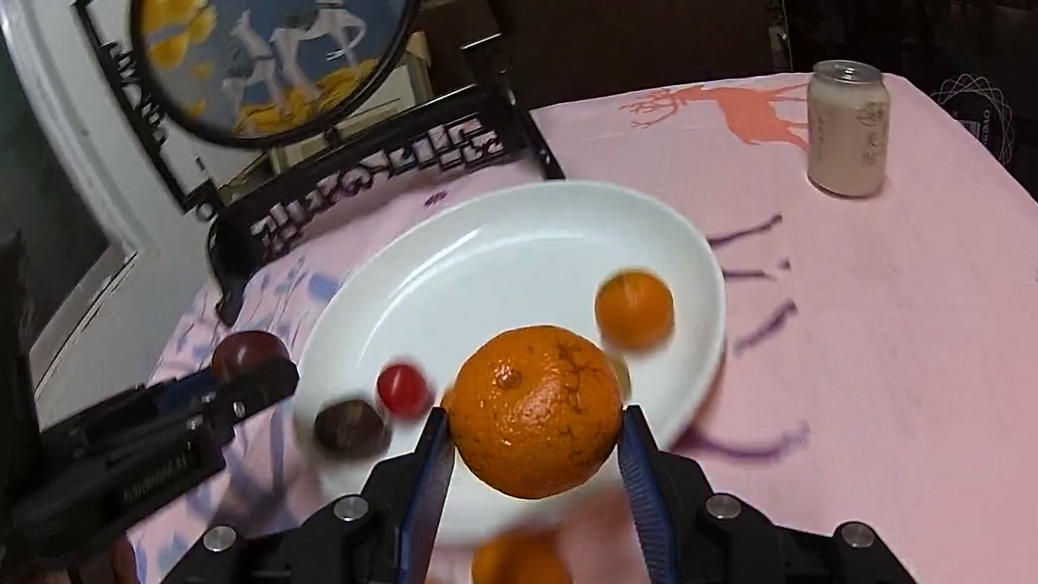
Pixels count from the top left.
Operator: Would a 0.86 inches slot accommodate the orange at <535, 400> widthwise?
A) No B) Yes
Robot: A) No
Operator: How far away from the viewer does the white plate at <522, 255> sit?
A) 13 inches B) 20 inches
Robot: A) 13 inches
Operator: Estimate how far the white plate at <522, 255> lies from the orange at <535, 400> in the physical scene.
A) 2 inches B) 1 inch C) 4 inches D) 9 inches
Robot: D) 9 inches
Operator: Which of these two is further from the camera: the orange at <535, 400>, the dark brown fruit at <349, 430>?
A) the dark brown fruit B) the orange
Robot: A) the dark brown fruit
